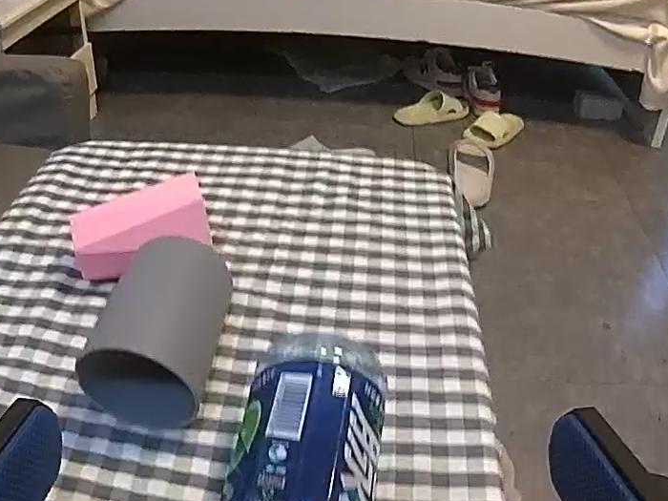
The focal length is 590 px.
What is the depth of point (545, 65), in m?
1.970
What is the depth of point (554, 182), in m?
1.507
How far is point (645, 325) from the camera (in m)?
1.083
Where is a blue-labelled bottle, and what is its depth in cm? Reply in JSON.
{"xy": [309, 469], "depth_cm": 23.6}
